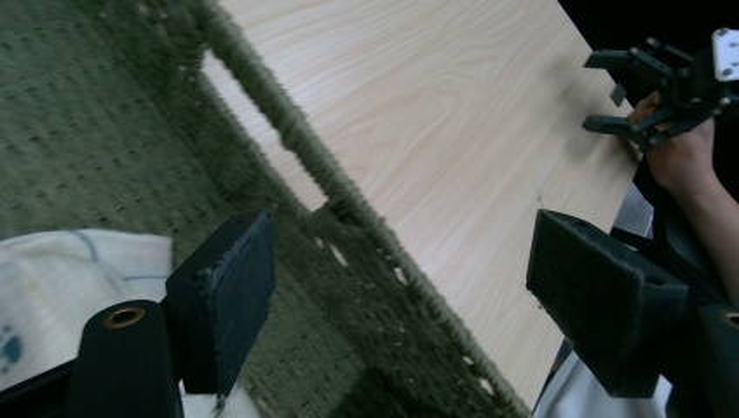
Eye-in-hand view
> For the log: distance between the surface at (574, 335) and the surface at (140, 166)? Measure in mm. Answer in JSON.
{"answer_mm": 222}
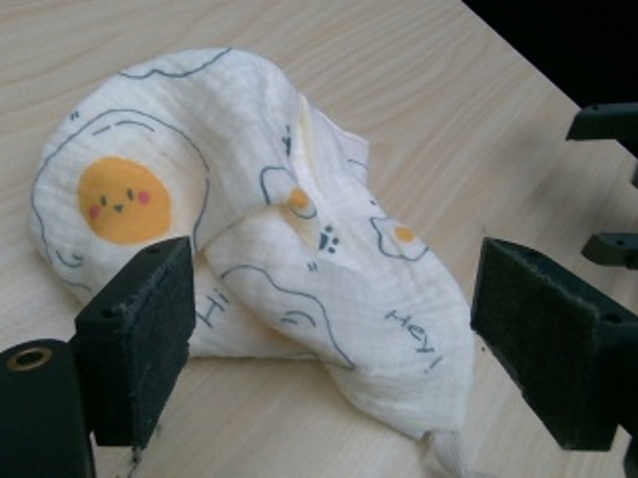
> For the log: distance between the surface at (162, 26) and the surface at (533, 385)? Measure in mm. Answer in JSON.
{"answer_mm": 250}
